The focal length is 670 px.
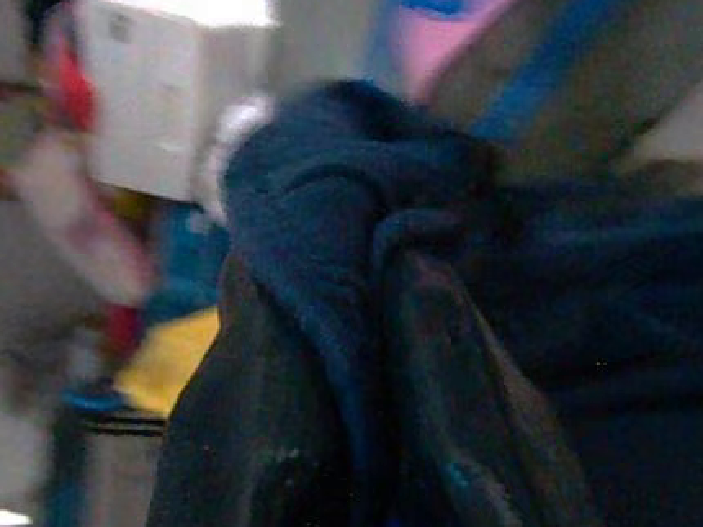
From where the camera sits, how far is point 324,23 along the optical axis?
2.930ft

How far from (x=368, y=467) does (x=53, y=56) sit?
109.2 centimetres

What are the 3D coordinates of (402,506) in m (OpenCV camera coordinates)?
(0.005, 0.023, 0.065)

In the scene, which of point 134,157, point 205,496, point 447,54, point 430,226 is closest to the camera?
point 205,496

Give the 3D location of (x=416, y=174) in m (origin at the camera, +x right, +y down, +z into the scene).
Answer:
(0.009, -0.013, 0.097)

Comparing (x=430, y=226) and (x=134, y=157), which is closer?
(x=430, y=226)

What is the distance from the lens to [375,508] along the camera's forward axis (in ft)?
0.213

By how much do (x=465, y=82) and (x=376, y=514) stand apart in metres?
0.757

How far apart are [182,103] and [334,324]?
3.266 feet

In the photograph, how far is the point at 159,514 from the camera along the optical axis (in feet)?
0.191

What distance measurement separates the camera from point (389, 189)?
91mm

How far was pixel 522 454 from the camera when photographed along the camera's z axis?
6.1 centimetres

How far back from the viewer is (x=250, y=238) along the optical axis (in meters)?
0.074

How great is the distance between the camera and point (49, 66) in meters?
0.994

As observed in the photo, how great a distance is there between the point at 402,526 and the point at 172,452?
0.023 meters

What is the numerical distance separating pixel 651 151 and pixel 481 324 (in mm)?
1063

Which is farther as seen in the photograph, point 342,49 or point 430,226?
point 342,49

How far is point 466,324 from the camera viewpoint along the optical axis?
0.227 ft

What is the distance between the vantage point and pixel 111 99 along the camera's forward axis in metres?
1.002

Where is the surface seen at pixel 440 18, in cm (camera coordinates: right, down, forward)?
(10.3, -28.5, 76.6)

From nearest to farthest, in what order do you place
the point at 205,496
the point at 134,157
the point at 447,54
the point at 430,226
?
the point at 205,496, the point at 430,226, the point at 447,54, the point at 134,157

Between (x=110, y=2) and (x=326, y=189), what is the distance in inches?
37.10
